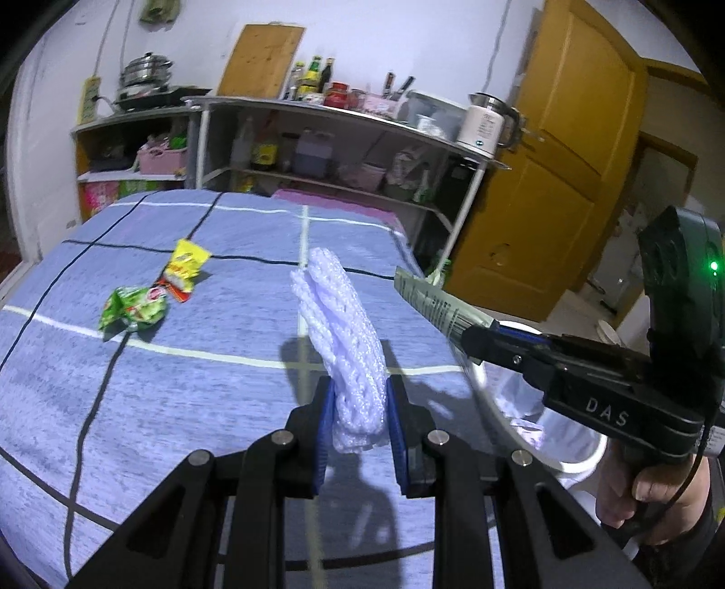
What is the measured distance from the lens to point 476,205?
3.635ft

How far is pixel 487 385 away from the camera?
0.26m

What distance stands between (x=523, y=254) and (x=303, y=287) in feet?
4.61

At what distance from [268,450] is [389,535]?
128mm

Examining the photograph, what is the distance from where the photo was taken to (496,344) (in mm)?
137

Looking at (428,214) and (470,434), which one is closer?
(470,434)

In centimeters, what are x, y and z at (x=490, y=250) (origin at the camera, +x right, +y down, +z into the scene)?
(62.9, -29.3, 120.6)

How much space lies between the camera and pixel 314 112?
789 mm

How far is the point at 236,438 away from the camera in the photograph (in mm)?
163

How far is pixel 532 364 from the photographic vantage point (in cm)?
11.4

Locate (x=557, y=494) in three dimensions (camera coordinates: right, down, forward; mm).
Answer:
(51, 47, 46)

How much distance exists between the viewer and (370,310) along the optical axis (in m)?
0.31

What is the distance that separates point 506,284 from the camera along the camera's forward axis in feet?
4.35

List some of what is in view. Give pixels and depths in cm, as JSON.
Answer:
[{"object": "green packet", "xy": [132, 311], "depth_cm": 16.8}, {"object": "yellow packet", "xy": [186, 267], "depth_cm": 24.4}, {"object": "blue checked tablecloth", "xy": [181, 399], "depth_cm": 17.0}]

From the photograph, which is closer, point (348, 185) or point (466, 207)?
point (466, 207)

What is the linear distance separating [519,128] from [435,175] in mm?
528

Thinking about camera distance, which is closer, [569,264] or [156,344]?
[156,344]

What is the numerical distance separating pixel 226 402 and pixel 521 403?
1.523 ft
